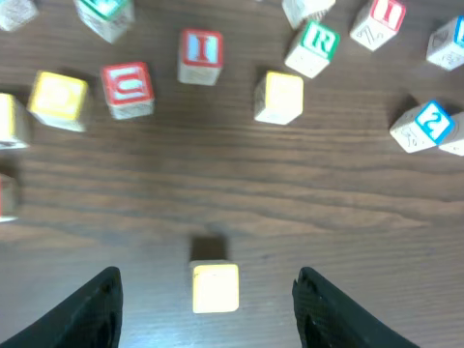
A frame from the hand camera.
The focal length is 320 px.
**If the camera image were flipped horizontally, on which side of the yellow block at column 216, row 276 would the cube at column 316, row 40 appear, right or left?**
left

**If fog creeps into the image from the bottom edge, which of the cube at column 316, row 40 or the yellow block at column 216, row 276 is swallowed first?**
the yellow block

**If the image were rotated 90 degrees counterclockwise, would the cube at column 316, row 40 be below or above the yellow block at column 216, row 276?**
above

